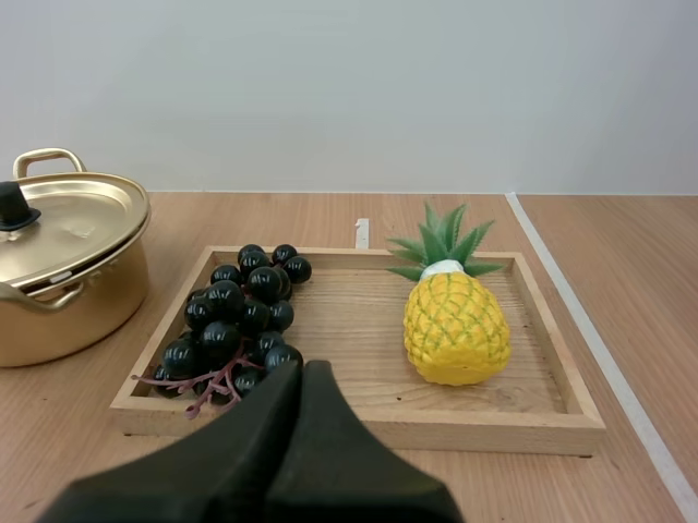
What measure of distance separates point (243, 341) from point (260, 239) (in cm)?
18.5

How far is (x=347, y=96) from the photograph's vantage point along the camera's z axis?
415 millimetres

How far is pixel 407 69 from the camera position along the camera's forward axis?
0.399 m

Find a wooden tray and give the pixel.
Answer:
(364, 415)

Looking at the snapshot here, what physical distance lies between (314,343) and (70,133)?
14.92 inches

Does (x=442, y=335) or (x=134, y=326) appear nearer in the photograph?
(x=442, y=335)

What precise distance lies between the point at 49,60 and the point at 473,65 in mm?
406

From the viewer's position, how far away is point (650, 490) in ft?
0.683

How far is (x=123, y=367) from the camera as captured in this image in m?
0.278

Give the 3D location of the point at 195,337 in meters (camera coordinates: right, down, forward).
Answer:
(-0.086, 0.039, 0.230)

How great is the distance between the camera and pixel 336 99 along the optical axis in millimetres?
418

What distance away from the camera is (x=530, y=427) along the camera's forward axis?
21.5 centimetres

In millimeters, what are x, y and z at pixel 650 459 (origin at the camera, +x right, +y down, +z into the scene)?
(157, 103, 221)

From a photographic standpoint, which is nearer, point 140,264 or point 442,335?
point 442,335

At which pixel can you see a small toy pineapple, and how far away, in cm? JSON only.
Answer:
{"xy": [453, 323], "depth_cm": 22.0}

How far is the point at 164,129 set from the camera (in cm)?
44.3

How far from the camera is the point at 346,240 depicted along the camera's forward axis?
15.72 inches

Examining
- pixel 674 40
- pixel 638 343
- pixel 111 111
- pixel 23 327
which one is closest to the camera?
pixel 23 327

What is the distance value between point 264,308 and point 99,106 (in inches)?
13.33
